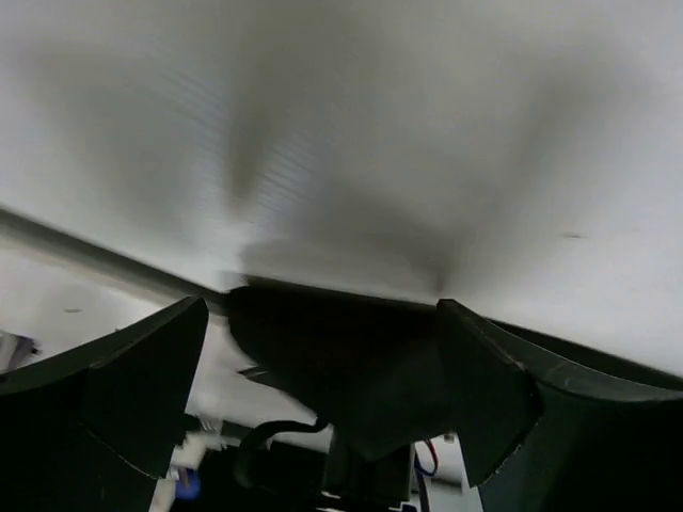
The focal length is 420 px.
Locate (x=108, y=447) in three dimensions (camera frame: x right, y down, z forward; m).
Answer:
(-0.048, 0.040, 0.088)

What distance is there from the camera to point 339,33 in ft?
0.226

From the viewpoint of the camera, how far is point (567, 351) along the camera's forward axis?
173 millimetres

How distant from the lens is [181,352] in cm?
12.8

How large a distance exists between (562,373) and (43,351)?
0.470m

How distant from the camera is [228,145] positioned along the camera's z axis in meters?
0.099

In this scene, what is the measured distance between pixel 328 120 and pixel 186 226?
0.243 feet

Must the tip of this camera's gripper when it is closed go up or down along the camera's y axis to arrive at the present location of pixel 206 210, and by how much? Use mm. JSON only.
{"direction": "up", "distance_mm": 32}

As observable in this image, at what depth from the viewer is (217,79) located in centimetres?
8.2

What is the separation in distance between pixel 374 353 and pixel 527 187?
0.307 ft

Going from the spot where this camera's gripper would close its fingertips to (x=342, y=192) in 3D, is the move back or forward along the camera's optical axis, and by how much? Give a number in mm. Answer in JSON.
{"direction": "back", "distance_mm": 42}

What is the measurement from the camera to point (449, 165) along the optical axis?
91 millimetres

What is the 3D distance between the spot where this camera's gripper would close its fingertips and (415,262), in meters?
0.039

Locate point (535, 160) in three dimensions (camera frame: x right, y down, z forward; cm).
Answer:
(4.1, -2.0, 8.5)

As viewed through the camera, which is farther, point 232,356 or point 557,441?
point 232,356

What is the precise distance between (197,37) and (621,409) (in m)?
0.087

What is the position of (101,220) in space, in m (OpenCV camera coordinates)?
(-0.082, -0.014, 0.148)

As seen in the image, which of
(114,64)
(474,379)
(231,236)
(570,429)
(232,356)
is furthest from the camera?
(232,356)

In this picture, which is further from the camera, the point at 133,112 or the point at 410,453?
the point at 410,453

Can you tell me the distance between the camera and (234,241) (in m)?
0.143

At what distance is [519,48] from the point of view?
0.214 feet

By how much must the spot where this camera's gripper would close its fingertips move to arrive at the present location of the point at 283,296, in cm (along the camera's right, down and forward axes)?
(-1.6, -0.2, 2.8)

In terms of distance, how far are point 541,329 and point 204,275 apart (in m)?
0.136

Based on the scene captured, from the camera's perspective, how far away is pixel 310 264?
0.147m

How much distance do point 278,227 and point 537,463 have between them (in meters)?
0.090

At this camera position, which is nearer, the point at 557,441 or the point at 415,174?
the point at 557,441

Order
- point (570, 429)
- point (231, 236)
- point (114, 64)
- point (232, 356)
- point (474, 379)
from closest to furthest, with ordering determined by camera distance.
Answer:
point (570, 429)
point (114, 64)
point (474, 379)
point (231, 236)
point (232, 356)
